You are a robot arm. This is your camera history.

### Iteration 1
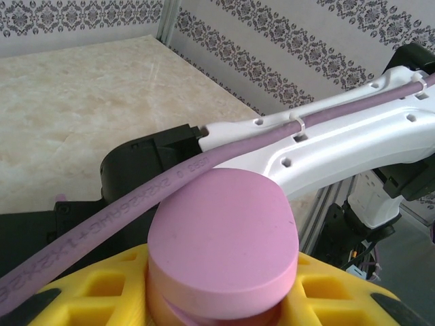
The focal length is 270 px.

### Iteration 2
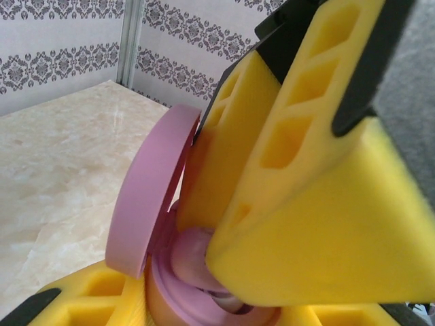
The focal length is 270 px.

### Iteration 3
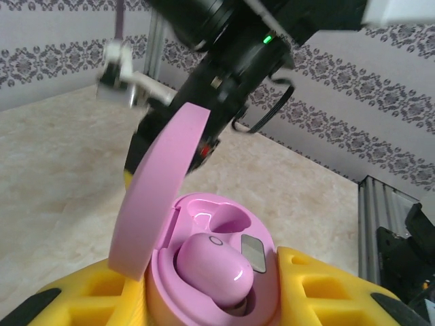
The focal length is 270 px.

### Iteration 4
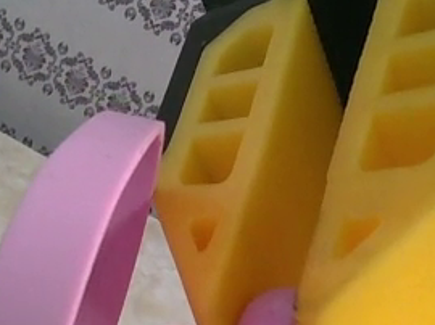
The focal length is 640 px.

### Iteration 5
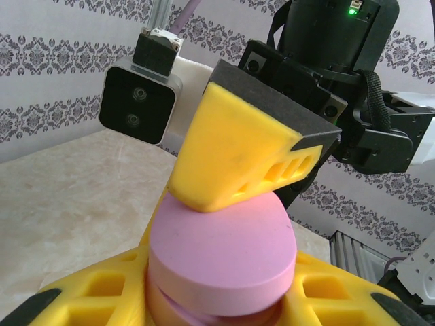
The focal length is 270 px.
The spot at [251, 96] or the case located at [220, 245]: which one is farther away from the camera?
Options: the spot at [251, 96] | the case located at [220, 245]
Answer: the spot at [251, 96]
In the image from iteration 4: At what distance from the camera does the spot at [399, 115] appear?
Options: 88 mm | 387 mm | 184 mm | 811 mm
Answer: 88 mm
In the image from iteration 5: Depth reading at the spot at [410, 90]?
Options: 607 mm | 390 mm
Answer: 607 mm
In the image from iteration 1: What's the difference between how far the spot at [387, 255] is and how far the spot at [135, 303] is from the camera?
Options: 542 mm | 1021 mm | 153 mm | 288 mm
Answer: 542 mm
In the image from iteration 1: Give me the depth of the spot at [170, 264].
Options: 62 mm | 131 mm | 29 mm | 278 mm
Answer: 62 mm
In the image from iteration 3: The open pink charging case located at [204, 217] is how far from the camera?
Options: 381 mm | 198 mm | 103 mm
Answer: 103 mm
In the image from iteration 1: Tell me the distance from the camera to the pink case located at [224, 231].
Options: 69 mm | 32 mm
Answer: 69 mm
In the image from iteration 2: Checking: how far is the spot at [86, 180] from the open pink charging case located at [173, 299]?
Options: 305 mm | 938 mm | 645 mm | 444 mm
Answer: 444 mm
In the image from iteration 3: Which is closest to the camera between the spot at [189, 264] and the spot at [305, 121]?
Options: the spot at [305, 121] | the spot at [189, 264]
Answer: the spot at [189, 264]
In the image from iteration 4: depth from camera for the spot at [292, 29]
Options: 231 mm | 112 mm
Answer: 112 mm
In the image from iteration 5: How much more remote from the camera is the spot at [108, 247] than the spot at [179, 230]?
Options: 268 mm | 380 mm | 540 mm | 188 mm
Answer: 380 mm
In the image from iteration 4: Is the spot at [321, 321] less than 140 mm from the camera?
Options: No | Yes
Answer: Yes
